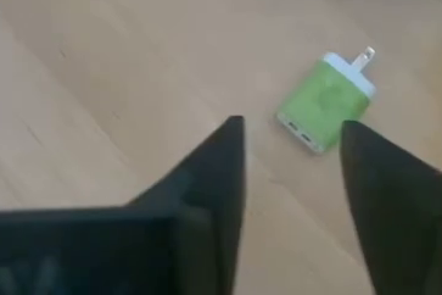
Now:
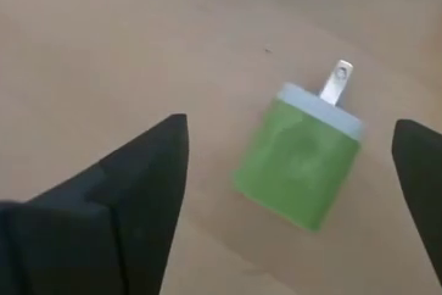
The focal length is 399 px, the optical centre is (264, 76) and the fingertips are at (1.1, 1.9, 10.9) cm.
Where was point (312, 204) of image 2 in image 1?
[330, 131]
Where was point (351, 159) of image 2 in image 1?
[363, 109]
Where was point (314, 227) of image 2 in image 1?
[326, 150]
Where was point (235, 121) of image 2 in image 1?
[284, 76]
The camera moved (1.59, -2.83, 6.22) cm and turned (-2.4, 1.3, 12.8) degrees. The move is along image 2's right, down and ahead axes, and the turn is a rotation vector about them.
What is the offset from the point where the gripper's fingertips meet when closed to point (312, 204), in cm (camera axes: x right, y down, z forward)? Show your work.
Match in image 1: (330, 131)
Lens distortion: small
Without the rotation = (330, 131) rotated by (2.4, -1.3, -12.8) degrees = (329, 99)
Shift in y = 99 − 204 = -105 px
Pixels from centre = 99 − 76 = 23 px
Depth = (focal length × move down − pixels from centre × move ahead) / shift = (399 × (-2.83) − 23 × 6.22) / (-105) = (-1129.17 − 143.06) / (-105) = -1272.23 / (-105) = 12.1 cm
Right of the camera = (x − centre x) × depth / focal length = (312 − 264) × 12.1 / 399 = 1.5 cm
Down from the camera = (y − centre y) × depth / focal length = (204 − 76) × 12.1 / 399 = 3.9 cm
From the fingertips = (right, down, depth) − fingertips = (1.5, 3.9, 12.1) − (1.1, 1.9, 10.9) = (0.4, 2.0, 1.2) cm
Between the fingers? no
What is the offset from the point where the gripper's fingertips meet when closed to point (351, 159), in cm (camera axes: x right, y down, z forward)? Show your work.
Match in image 1: (363, 109)
Lens distortion: small
Without the rotation = (363, 109) rotated by (2.4, -1.3, -12.8) degrees = (356, 71)
Shift in y = 71 − 159 = -88 px
Pixels from centre = 71 − 76 = -5 px
Depth = (focal length × move down − pixels from centre × move ahead) / shift = (399 × (-2.83) − (-5) × 6.22) / (-88) = (-1129.17 − (-31.1)) / (-88) = -1098.07 / (-88) = 12.5 cm
Right of the camera = (x − centre x) × depth / focal length = (351 − 264) × 12.5 / 399 = 2.7 cm
Down from the camera = (y − centre y) × depth / focal length = (159 − 76) × 12.5 / 399 = 2.6 cm
From the fingertips = (right, down, depth) − fingertips = (2.7, 2.6, 12.5) − (1.1, 1.9, 10.9) = (1.6, 0.7, 1.6) cm
Between the fingers? maybe
